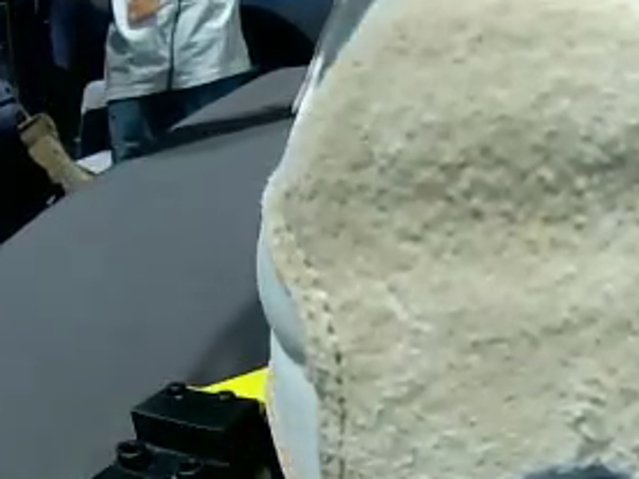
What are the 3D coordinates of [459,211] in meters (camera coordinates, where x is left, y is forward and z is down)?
(-0.015, 0.051, -0.003)

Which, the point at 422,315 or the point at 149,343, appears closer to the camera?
the point at 422,315

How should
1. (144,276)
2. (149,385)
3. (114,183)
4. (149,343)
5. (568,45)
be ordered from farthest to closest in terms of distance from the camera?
1. (114,183)
2. (144,276)
3. (149,343)
4. (149,385)
5. (568,45)

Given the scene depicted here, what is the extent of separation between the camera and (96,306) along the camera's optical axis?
241 millimetres

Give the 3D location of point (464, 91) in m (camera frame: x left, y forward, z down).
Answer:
(-0.015, 0.048, -0.016)

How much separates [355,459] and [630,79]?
0.183 ft

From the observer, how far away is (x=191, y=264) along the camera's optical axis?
0.874 feet

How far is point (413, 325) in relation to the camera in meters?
0.054

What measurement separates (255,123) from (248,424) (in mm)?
498

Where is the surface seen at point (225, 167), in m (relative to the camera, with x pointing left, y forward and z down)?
(0.083, 0.417, -0.058)

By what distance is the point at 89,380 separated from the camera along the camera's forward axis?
0.188 meters

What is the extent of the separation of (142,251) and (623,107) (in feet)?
0.947

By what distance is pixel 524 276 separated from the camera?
5.0 centimetres

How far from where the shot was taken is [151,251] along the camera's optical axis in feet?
0.959

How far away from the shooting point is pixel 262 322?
209 millimetres

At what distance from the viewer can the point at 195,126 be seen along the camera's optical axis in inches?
23.20

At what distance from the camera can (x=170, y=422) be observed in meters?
0.082

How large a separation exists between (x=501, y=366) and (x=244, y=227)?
10.15 inches

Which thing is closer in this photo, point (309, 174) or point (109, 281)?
point (309, 174)

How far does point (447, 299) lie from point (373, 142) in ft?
0.063

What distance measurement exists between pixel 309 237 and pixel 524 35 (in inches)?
1.34

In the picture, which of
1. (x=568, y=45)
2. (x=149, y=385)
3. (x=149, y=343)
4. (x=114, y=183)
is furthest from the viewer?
(x=114, y=183)

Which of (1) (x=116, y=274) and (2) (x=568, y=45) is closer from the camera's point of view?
(2) (x=568, y=45)
